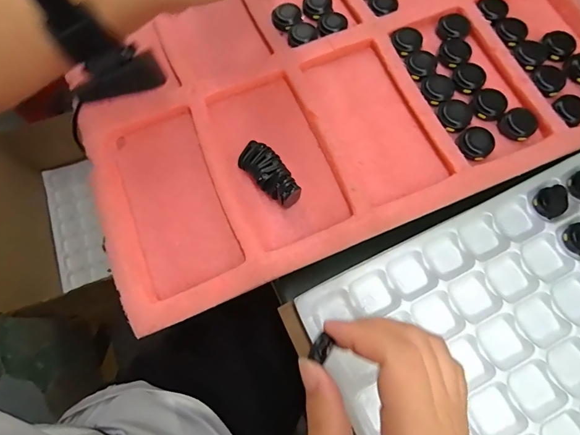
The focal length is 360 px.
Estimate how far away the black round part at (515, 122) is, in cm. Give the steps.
Edges: (497, 124), (538, 124)
True size ≈ 3.8 cm
Size in pixels = 538 - 497 = 41 px
Depth = focal length * true size / size in pixels = 360 * 3.8 / 41 = 33.4 cm
